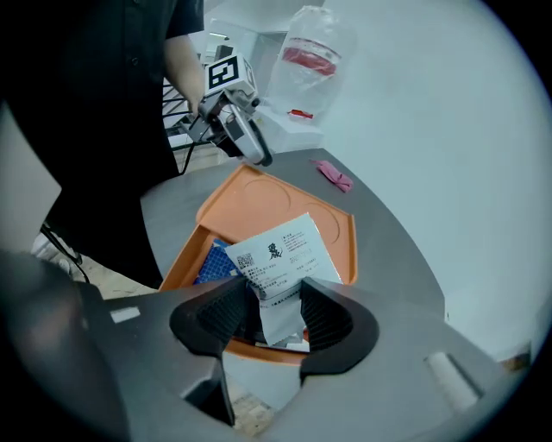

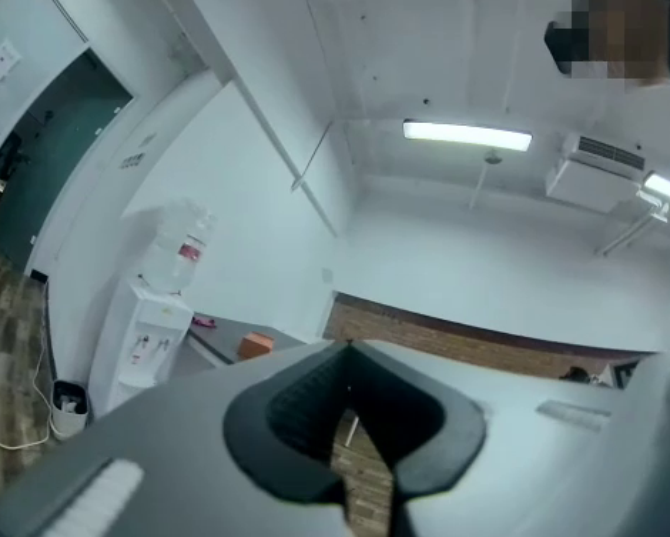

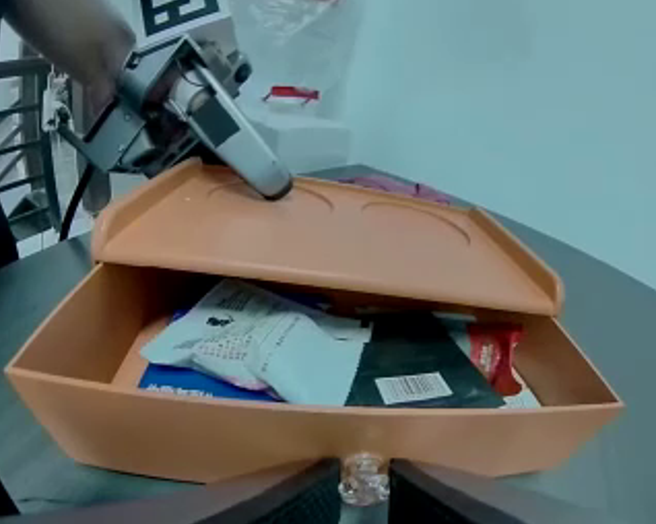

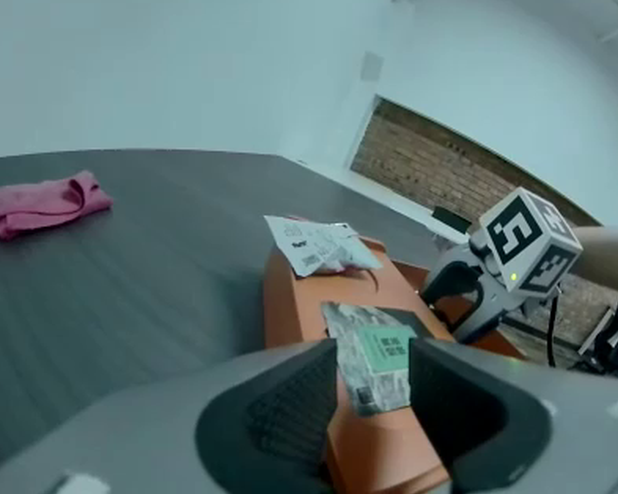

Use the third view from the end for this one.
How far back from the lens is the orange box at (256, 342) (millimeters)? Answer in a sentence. From the lens, the orange box at (256, 342) is about 940 millimeters away.
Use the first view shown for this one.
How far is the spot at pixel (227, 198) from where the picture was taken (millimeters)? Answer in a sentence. The spot at pixel (227, 198) lies at roughly 182 millimeters from the camera.
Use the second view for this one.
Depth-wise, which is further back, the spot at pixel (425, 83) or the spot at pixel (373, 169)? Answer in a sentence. Out of the spot at pixel (425, 83) and the spot at pixel (373, 169), the one further from the camera is the spot at pixel (373, 169).
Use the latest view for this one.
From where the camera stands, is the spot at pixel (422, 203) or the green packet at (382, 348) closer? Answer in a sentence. Of the spot at pixel (422, 203) and the green packet at (382, 348), nearest the camera position is the green packet at (382, 348).
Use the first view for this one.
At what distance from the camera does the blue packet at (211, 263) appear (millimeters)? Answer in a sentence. The blue packet at (211, 263) has a depth from the camera of 171 millimeters.
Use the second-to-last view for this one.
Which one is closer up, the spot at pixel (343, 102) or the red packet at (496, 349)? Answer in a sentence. For the spot at pixel (343, 102) versus the red packet at (496, 349), closer to the camera is the red packet at (496, 349).
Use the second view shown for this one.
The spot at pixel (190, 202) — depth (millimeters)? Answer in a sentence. The camera is separated from the spot at pixel (190, 202) by 799 millimeters.
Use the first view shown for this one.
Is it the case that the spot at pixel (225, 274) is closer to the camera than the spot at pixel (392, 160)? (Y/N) Y.
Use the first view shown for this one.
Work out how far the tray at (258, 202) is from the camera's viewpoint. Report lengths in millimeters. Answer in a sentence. The tray at (258, 202) has a depth from the camera of 197 millimeters.
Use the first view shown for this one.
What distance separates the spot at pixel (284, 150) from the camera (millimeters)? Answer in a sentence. The scene depth at the spot at pixel (284, 150) is 456 millimeters.
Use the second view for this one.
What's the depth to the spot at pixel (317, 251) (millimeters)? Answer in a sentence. The spot at pixel (317, 251) has a depth from the camera of 2455 millimeters.
